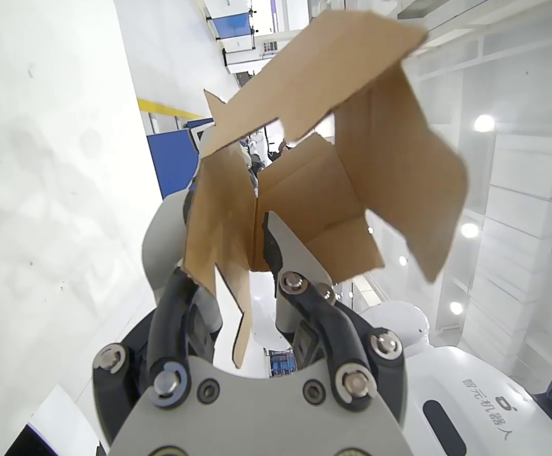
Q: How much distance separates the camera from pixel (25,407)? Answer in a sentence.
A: From the viewpoint of this photo, pixel (25,407) is 22.6 cm away.
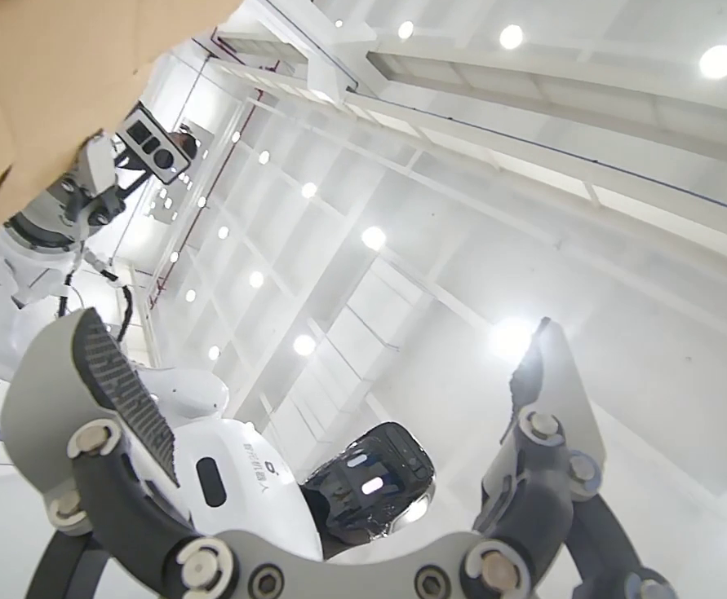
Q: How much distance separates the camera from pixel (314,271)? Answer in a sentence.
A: From the viewpoint of this photo, pixel (314,271) is 633.1 cm away.
